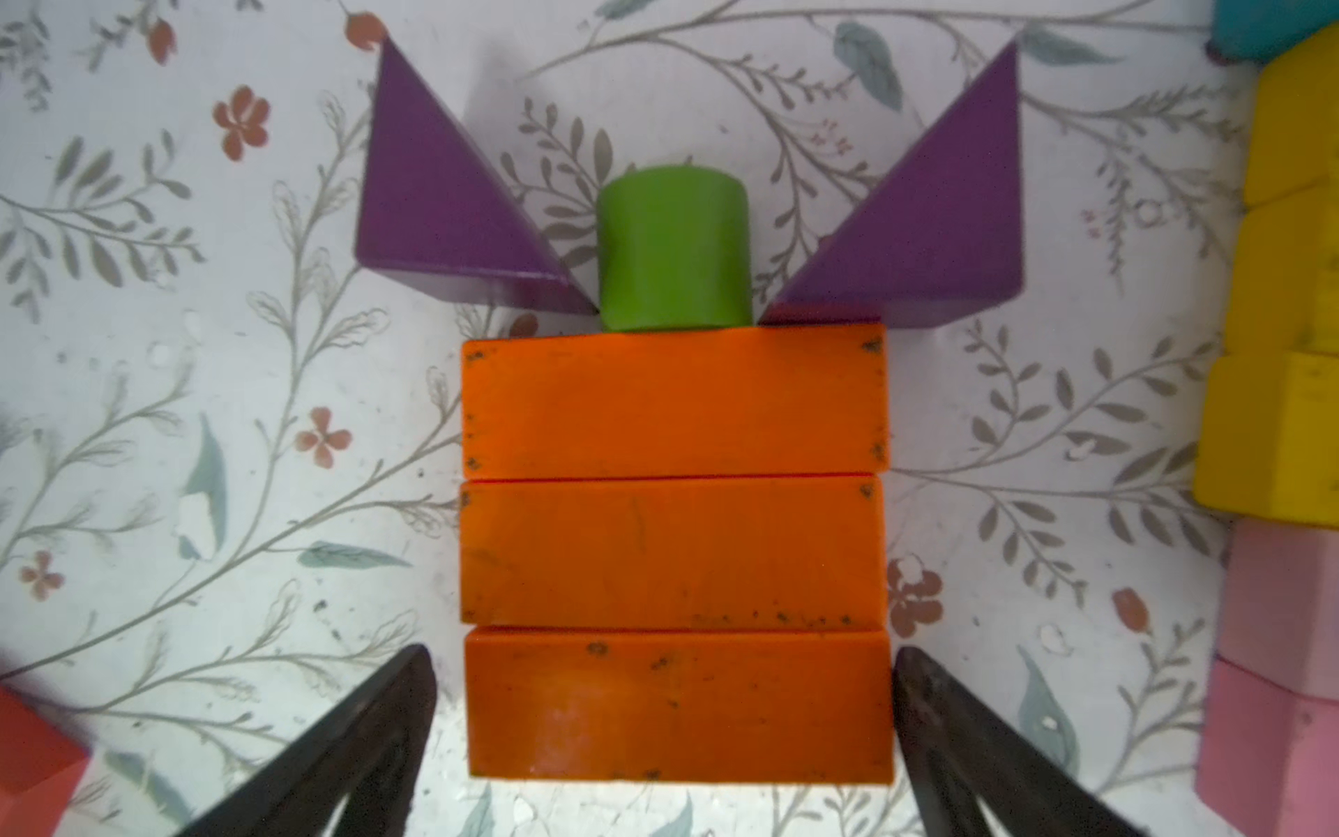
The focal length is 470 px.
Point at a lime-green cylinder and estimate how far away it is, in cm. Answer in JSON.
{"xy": [674, 250], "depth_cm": 9.5}
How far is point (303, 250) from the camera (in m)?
0.120
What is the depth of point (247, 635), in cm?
12.0
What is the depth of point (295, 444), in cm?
12.0
